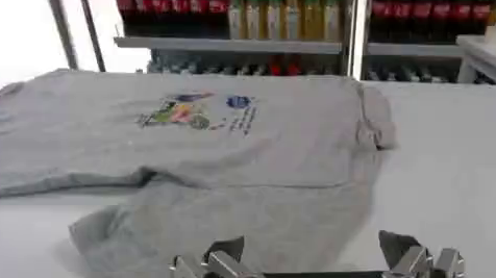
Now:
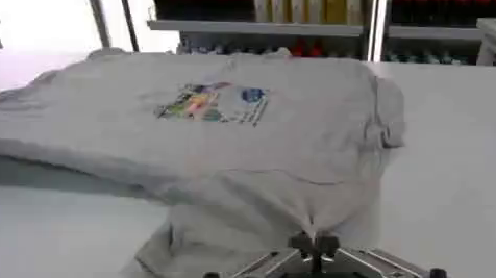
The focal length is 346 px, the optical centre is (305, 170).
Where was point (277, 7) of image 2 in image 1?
[253, 24]
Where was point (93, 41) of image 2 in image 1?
[58, 58]
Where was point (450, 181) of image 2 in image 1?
[462, 227]
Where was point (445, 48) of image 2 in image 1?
[424, 65]
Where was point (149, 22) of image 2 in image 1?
[116, 39]
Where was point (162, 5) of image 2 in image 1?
[130, 22]
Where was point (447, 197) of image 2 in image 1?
[461, 249]
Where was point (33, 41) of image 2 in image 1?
out of view
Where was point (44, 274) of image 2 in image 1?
out of view
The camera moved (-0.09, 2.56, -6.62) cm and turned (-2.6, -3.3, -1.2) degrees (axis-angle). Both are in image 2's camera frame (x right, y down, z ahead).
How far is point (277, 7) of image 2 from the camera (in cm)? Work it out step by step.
In image 1: (253, 24)
Lens distortion: small
Without the rotation = (253, 24) rotated by (2.6, 3.3, 1.2) degrees = (276, 5)
Disparity in y = 5 - 7 = -2 px, too small to triangulate
Depth ≈ 135.4 cm
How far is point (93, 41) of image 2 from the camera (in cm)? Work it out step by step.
In image 1: (58, 58)
Lens distortion: small
Without the rotation = (58, 58) rotated by (2.6, 3.3, 1.2) degrees = (86, 40)
Disparity in x = 86 - 93 = -7 px, too small to triangulate
Depth ≈ 219.9 cm
